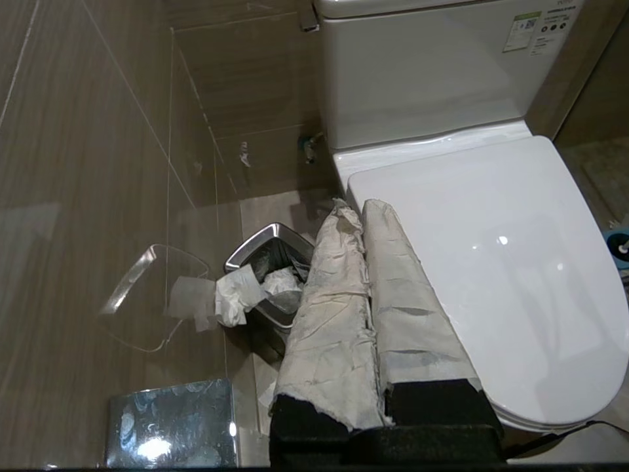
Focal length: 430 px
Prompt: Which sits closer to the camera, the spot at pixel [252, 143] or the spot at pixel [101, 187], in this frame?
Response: Comparing the spot at pixel [252, 143] and the spot at pixel [101, 187], the smaller distance from the camera belongs to the spot at pixel [101, 187].

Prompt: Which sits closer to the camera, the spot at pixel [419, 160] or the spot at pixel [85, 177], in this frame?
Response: Comparing the spot at pixel [419, 160] and the spot at pixel [85, 177], the smaller distance from the camera belongs to the spot at pixel [85, 177].

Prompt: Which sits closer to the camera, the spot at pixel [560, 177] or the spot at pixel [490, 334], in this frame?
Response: Comparing the spot at pixel [560, 177] and the spot at pixel [490, 334], the smaller distance from the camera belongs to the spot at pixel [490, 334].

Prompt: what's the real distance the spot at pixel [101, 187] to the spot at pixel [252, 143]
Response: The real-world distance between the spot at pixel [101, 187] and the spot at pixel [252, 143] is approximately 76.2cm.

